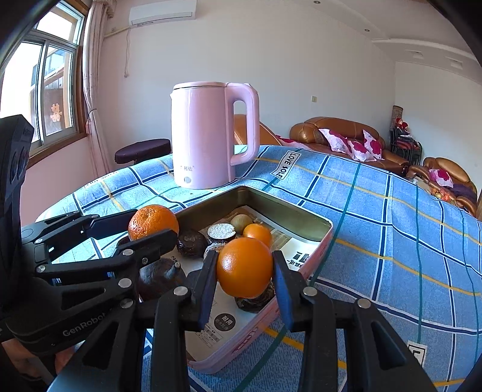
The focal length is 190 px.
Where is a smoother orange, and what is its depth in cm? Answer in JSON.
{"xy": [245, 267], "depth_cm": 10.2}
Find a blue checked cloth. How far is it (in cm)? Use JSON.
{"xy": [392, 229], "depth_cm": 23.1}
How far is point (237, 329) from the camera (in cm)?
13.6
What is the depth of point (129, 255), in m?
0.092
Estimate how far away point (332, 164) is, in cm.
37.4
